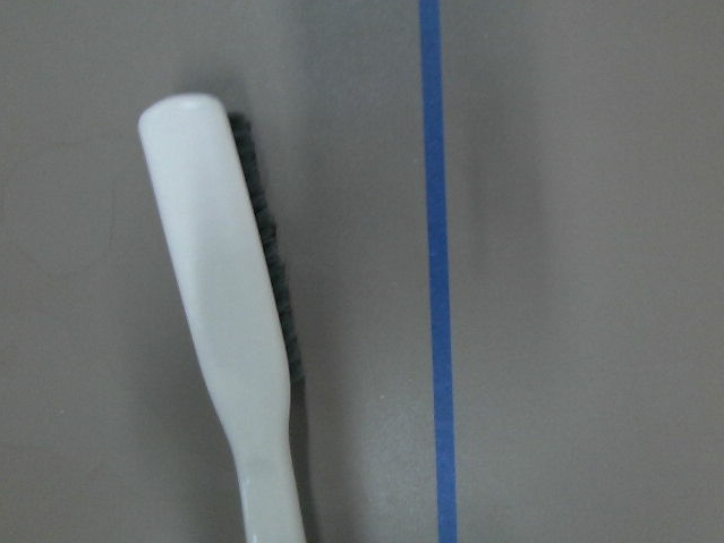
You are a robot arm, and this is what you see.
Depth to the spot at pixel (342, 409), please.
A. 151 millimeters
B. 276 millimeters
B.
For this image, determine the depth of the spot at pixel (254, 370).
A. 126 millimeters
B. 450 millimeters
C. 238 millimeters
C.
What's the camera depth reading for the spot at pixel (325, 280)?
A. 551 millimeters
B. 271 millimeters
B.
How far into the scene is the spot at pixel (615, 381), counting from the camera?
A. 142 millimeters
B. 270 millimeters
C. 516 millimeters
B.
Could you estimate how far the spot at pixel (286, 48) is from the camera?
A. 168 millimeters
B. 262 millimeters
B.
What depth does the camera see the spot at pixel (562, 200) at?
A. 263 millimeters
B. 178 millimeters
A.
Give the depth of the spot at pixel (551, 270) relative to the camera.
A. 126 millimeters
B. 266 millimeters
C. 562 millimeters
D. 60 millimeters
B.
